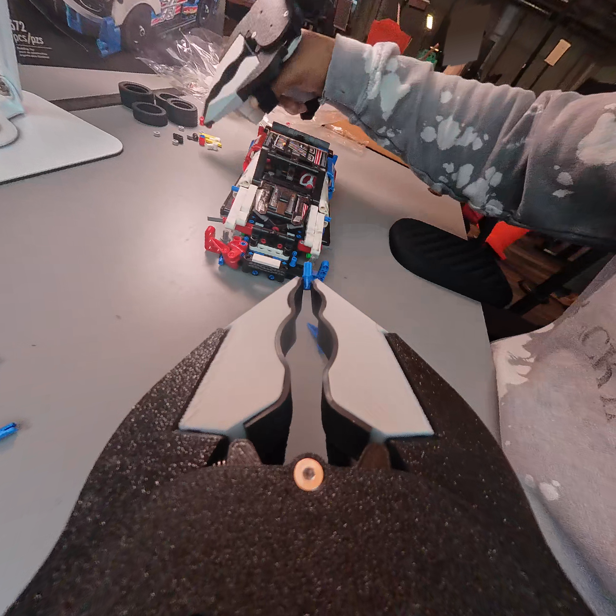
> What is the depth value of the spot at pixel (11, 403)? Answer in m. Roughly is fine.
It's roughly 0.13 m from the lens.
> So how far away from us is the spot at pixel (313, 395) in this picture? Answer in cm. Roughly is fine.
The camera is 19 cm from the spot at pixel (313, 395).
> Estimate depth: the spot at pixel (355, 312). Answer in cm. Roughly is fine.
That's 11 cm.
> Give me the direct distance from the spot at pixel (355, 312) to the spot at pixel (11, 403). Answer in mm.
I'd say 183 mm.
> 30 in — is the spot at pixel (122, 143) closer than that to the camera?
Yes
